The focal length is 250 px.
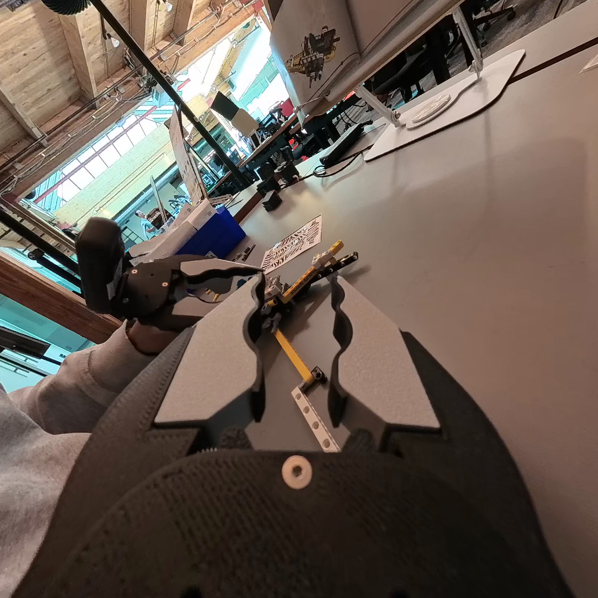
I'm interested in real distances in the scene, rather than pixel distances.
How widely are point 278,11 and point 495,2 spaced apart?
15.467 feet

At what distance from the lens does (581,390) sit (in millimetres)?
115

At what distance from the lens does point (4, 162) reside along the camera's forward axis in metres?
4.348

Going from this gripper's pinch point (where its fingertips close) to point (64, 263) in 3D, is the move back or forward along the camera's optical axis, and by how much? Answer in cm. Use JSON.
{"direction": "forward", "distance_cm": 59.7}

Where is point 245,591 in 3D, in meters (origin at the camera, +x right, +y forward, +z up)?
(-0.008, 0.037, -0.043)

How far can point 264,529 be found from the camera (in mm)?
43

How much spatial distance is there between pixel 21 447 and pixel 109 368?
11.3 centimetres

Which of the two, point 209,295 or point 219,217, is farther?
point 219,217

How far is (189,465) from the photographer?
0.167 feet

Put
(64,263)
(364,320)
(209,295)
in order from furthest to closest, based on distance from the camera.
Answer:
(64,263)
(209,295)
(364,320)

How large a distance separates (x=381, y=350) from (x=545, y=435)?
0.099 meters

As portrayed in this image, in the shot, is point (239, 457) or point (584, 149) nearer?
point (239, 457)

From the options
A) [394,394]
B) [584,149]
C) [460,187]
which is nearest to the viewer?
[394,394]

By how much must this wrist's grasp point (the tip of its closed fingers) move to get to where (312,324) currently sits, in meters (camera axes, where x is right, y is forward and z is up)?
(0.014, 0.121, -0.042)

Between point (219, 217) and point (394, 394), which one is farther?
point (219, 217)

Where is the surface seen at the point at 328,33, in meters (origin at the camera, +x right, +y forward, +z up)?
(0.041, 0.347, 0.367)

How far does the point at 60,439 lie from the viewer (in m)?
0.257

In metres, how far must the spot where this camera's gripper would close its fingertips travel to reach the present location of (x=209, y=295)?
0.438

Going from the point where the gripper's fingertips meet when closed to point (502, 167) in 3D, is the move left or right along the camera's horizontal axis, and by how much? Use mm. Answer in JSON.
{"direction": "right", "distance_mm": 199}

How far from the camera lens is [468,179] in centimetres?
26.5

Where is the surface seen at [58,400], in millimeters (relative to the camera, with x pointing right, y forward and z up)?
(-317, 331, -134)

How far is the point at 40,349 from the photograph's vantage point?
68.97 inches

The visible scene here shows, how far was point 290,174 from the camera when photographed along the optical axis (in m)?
0.813

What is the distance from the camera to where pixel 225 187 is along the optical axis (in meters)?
4.524

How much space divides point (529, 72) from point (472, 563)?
1.714 feet

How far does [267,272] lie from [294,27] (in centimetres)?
37.2

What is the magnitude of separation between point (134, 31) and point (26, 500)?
698.1 centimetres
